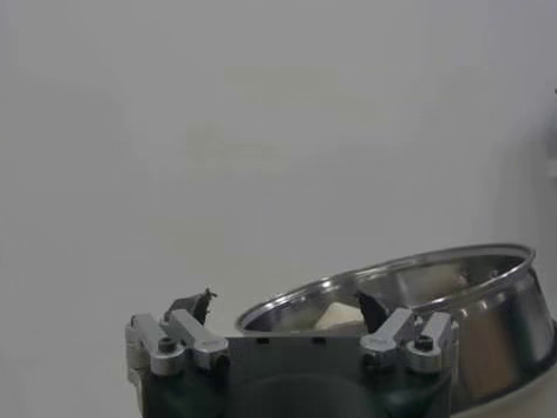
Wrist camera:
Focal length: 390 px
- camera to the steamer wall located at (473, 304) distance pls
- About 26.8 cm
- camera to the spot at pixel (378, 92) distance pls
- About 85.5 cm
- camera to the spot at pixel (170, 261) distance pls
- About 66.2 cm
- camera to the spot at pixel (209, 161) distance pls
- About 70.5 cm
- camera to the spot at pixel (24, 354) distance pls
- About 57.5 cm
